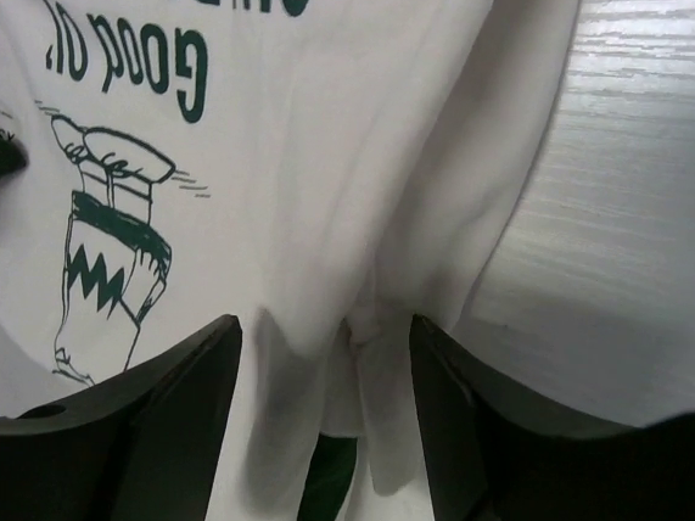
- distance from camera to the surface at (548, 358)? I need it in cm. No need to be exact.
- 13 centimetres
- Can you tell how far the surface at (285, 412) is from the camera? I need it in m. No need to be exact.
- 0.15 metres
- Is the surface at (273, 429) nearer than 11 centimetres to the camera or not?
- no
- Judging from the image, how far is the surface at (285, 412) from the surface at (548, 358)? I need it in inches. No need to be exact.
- 3 inches
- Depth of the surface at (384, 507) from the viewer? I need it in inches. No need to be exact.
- 7 inches
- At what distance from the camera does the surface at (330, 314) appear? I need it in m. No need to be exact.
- 0.14 metres
